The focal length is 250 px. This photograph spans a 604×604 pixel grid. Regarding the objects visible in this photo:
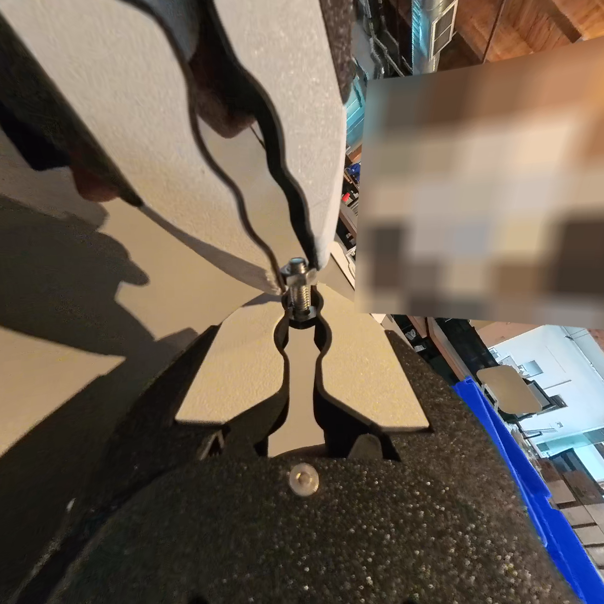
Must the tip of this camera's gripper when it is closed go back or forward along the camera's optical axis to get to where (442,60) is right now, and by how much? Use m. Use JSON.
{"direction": "forward", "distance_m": 4.342}

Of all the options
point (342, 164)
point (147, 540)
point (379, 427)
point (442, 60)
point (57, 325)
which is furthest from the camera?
point (442, 60)

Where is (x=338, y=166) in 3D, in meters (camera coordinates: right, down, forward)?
(0.012, -0.045, 0.084)

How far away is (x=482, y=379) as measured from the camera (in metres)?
1.750

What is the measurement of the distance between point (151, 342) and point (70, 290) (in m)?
0.045

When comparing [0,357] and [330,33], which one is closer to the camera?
[330,33]

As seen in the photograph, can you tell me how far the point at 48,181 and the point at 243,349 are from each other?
6.60 inches

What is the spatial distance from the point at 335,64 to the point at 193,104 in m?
0.041

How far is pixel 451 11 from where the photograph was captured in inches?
122.25

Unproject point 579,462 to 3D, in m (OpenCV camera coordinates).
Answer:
(2.234, 1.294, 2.042)

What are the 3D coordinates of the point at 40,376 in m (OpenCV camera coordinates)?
(-0.105, 0.030, 0.101)

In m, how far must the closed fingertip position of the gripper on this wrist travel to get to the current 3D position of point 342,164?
0.069

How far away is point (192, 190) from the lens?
71 mm

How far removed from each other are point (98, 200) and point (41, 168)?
0.103 feet

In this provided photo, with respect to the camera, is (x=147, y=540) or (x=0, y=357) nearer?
(x=147, y=540)

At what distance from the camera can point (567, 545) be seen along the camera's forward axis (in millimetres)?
324

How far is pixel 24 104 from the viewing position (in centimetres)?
5.4

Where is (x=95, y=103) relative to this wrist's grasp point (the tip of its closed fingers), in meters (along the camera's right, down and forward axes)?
(-0.046, -0.034, -0.086)

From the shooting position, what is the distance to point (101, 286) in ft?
0.454

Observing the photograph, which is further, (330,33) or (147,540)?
(330,33)

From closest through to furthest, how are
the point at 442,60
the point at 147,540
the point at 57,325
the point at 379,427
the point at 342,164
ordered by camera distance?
the point at 147,540 → the point at 379,427 → the point at 342,164 → the point at 57,325 → the point at 442,60

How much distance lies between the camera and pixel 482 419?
0.305 metres

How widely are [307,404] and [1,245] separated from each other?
21.1 cm

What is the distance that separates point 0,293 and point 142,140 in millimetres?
103

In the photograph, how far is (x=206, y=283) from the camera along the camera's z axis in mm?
204

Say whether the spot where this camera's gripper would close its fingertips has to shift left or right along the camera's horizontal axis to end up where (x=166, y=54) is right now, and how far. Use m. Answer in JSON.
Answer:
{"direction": "left", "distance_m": 0.030}

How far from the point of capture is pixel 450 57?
4.355 metres
